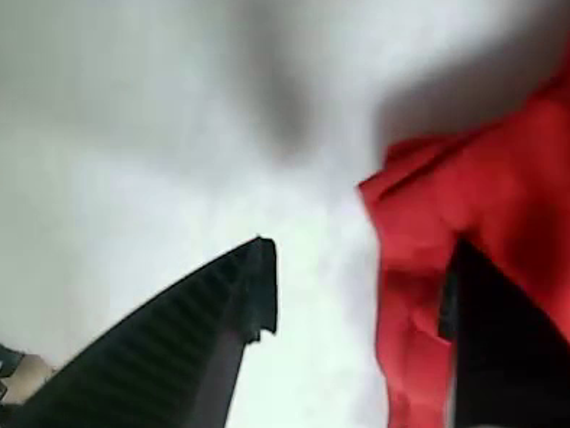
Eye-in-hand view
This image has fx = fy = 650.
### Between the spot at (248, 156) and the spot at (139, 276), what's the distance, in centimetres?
Best guess: 4.8 centimetres.

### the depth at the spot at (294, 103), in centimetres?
Around 11.8 centimetres.

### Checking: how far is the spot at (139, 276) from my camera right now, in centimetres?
I'd say 15.7 centimetres.

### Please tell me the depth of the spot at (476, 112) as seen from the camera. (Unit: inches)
Looks like 4.4 inches.

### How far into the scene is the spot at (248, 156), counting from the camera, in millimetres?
I'd say 128 millimetres.

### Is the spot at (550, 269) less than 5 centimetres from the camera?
no

